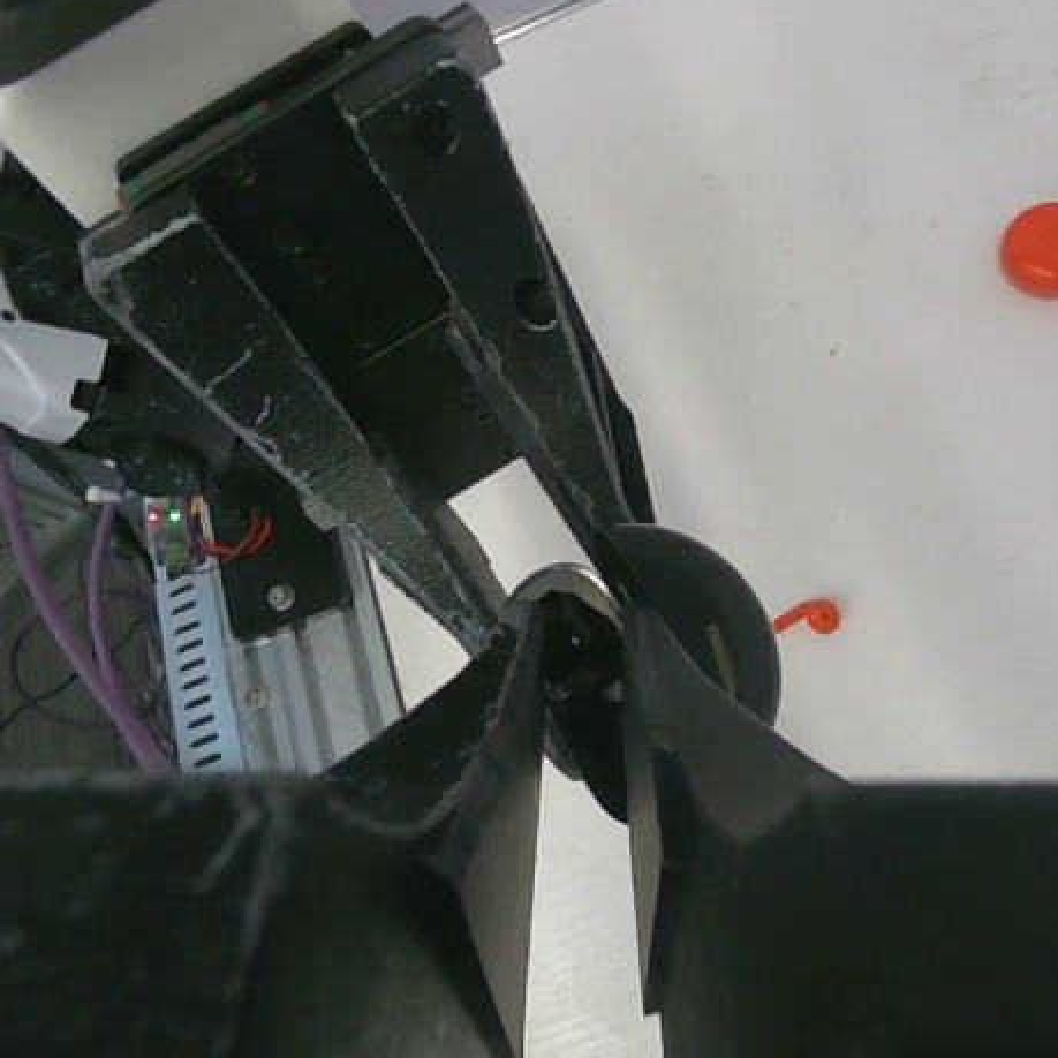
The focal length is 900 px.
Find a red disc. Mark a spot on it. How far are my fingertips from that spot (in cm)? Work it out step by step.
Where the fingertips would meet: pixel (584, 618), depth ≈ 14.9 cm
Red disc: pixel (1054, 252), depth ≈ 44.1 cm
Ahead = object depth − fingertip depth = 44.1 − 14.9 = 29.2 cm
Right of the fingertips ≈ 23.0 cm
Down from the fingertips ≈ -14.6 cm
Distance = √(ahead² + right² + down²) = √(29.2² + 23.0² + (-14.6)²) = 39.9 cm
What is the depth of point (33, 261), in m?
0.258
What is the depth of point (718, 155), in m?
0.518
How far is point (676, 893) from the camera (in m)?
0.067
